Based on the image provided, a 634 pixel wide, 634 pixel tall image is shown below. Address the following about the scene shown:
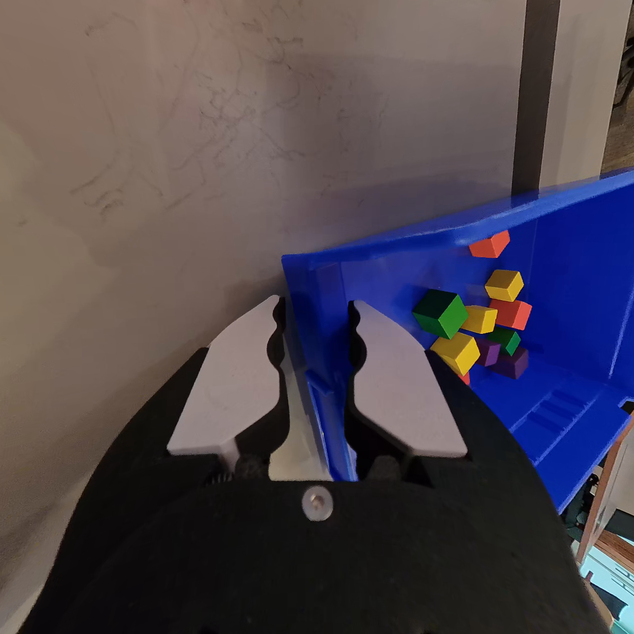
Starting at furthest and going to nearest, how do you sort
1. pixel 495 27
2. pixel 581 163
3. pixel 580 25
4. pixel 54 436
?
pixel 581 163, pixel 580 25, pixel 495 27, pixel 54 436

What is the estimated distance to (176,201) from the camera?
116mm

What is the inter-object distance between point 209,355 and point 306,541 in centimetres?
6.2

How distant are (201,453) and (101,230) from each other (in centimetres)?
9.9

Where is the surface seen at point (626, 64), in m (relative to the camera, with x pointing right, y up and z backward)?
(2.143, 1.747, -1.844)

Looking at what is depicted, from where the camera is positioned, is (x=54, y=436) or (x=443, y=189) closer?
(x=54, y=436)

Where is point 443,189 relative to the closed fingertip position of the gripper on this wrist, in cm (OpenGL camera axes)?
(9.1, 8.5, -4.9)

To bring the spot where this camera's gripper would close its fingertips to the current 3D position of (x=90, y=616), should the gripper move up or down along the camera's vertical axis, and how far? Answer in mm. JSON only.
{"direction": "down", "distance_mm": 50}

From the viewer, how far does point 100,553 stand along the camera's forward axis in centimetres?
4.7

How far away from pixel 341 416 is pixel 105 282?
0.387ft

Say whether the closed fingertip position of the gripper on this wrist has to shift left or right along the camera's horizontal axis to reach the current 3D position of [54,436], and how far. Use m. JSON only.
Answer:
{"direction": "left", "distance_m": 0.113}

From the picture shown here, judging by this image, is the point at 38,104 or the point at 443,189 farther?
the point at 443,189

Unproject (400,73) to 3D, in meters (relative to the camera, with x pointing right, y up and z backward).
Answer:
(0.048, 0.140, -0.153)

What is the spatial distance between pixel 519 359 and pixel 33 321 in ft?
1.16

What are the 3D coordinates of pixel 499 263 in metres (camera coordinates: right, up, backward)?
(0.173, 0.051, -0.251)

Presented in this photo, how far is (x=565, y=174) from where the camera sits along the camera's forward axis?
0.897 ft

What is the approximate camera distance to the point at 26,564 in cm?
12.1

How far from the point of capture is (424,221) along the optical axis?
0.19 metres

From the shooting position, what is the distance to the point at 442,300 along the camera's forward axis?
194mm

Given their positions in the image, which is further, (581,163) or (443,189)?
(581,163)

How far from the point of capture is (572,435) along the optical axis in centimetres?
22.6

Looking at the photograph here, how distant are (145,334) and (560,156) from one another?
38.2cm

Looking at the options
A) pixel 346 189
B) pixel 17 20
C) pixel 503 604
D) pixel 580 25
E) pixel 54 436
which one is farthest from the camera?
pixel 580 25

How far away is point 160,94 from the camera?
10.4cm

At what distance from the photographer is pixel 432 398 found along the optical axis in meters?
0.08

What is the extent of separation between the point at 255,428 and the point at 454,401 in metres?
0.06

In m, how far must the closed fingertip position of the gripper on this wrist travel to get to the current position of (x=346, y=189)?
0.07
